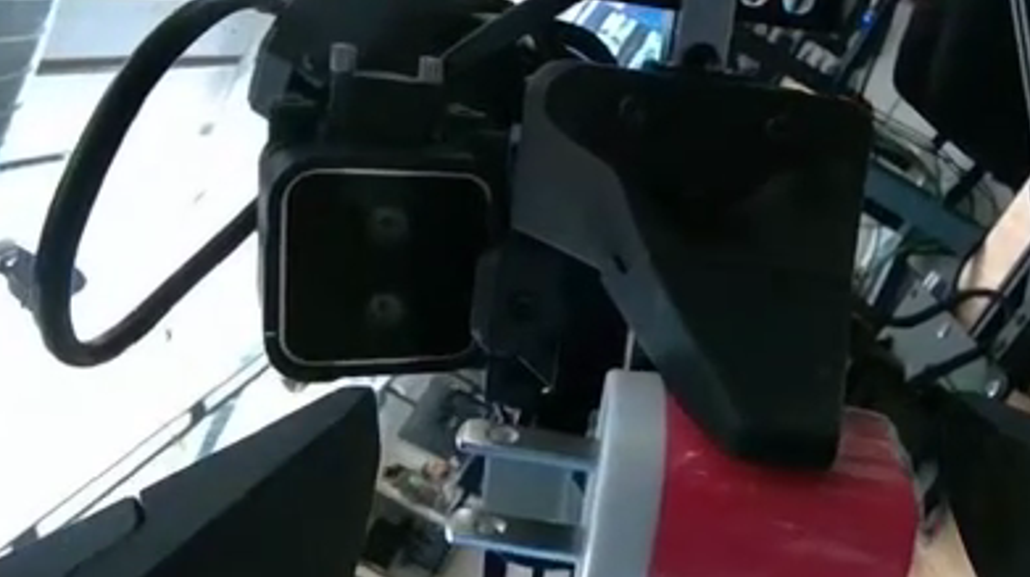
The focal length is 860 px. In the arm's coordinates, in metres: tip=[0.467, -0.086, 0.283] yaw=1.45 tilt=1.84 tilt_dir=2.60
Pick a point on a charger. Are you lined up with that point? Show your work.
Charger: at (770, 528)
Going straight down, the gripper lands at: (682, 432)
Gap right in the image ≈ -0.004 m
Gap up in the image ≈ -0.023 m
Image right, in the arm's axes = (cos(yaw), sin(yaw)) = (cos(1.45), sin(1.45)) = (0.121, 0.993)
Image up, in the arm's axes = (-sin(yaw), cos(yaw)) = (-0.993, 0.121)
Move = gap right × image right + gap up × image up = -0.004 × (0.121, 0.993) + (-0.023) × (-0.993, 0.121) = (0.022, -0.007) m
Goal = tip + move = (0.467, -0.086) + (0.022, -0.007) = (0.489, -0.093) m
Length of the move = √(0.022² + (-0.007)²) = 0.023 m
Lined up (within 0.02 m)? 0.023 ≥ 0.02, so no
